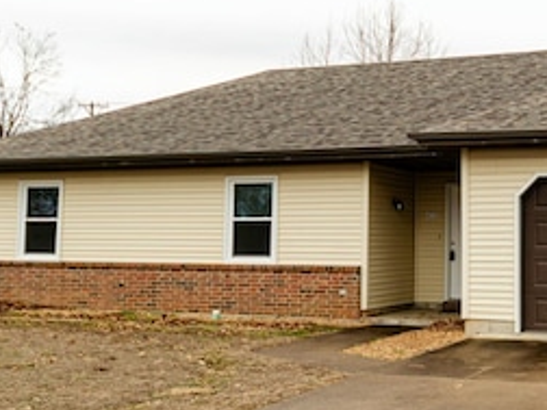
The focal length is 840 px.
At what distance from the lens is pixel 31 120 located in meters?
41.1

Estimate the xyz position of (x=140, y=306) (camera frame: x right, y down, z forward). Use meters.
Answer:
(-2.29, 1.79, 15.76)

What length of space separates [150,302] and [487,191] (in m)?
6.88

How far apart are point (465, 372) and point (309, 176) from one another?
6177 mm

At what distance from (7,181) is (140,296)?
12.6 feet

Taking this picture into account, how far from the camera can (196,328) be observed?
523 inches

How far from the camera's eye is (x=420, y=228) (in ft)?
49.7

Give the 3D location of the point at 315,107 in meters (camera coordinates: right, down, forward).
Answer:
(0.84, -1.90, 16.36)

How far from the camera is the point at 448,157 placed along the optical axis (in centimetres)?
1265

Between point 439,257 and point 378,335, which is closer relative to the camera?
point 378,335

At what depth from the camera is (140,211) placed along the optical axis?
15.9 m

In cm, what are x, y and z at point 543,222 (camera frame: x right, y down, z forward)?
(363, 25, 1092)

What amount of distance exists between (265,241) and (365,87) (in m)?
4.44

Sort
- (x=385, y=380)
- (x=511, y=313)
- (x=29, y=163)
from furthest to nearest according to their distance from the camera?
(x=29, y=163) > (x=511, y=313) > (x=385, y=380)

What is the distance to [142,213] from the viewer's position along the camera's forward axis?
15.9m

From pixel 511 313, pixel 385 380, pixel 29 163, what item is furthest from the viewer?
pixel 29 163

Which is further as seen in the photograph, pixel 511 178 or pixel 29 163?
pixel 29 163

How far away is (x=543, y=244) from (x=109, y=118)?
34.9 feet

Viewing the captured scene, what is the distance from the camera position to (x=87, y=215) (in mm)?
16421

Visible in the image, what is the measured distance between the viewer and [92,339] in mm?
12253

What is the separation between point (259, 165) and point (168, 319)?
2926 mm

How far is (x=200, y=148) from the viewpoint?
48.6 feet

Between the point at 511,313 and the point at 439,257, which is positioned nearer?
the point at 511,313
